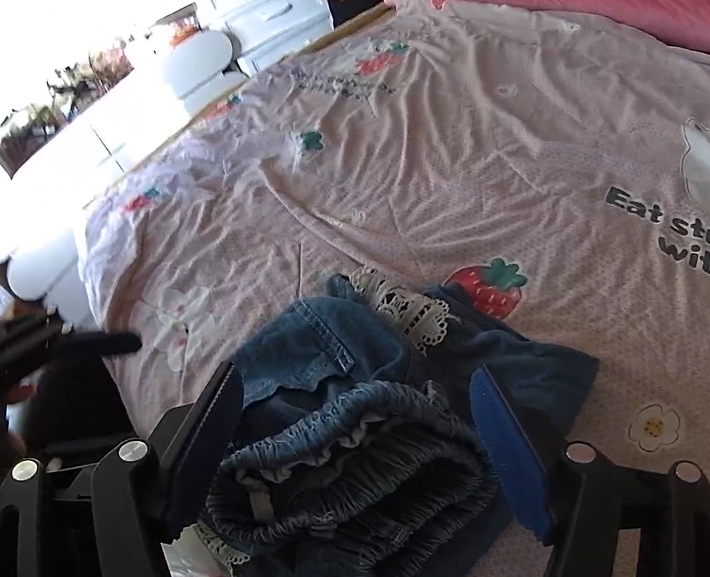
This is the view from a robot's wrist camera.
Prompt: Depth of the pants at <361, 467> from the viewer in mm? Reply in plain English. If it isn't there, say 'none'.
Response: The pants at <361, 467> sits 157 mm from the camera.

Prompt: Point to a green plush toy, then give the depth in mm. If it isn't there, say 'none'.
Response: none

